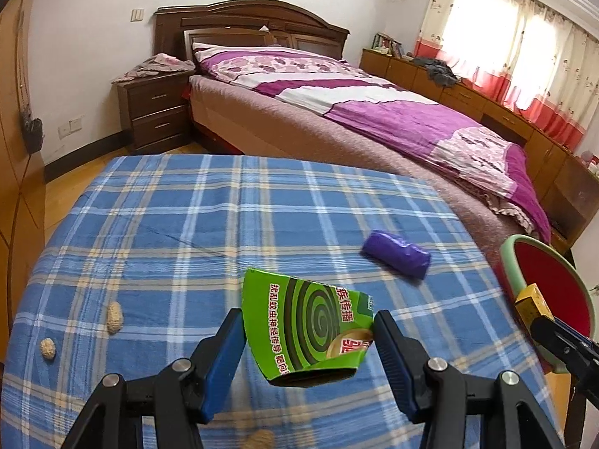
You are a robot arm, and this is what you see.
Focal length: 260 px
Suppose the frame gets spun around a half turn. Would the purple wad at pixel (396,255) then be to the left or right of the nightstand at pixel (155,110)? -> left
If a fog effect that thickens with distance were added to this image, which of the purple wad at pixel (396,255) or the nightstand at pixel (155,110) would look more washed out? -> the nightstand
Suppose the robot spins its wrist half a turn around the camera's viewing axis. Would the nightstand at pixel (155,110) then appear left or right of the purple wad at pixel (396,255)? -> right
